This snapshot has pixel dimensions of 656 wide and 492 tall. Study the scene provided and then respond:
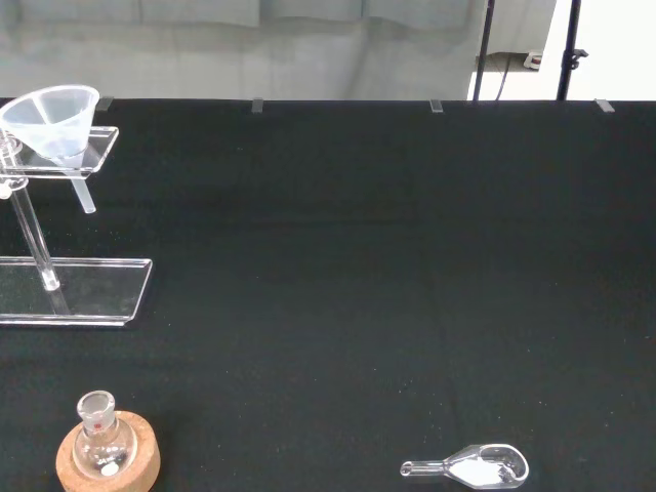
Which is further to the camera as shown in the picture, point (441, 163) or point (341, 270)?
point (441, 163)

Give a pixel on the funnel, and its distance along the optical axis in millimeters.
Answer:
(56, 120), 582 millimeters

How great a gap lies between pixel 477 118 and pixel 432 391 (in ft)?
1.79

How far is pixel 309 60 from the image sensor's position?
56.23 inches

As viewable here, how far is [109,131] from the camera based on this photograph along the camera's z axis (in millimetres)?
601

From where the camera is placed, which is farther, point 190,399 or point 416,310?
point 416,310

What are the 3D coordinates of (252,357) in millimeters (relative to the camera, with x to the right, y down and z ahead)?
(-78, 111, 627)

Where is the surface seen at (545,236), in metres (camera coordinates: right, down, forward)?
(0.267, -0.013, 0.782)

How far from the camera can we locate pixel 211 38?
138.5cm

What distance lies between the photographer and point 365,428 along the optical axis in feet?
1.86

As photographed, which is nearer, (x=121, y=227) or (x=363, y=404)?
(x=363, y=404)

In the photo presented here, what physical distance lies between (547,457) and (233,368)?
0.30m

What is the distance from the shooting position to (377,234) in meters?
0.78

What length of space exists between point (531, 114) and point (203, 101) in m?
0.53

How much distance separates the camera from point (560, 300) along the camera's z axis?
69.7cm

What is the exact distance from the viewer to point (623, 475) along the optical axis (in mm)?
539

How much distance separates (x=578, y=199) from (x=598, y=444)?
1.250ft

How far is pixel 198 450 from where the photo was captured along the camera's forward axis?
549 mm
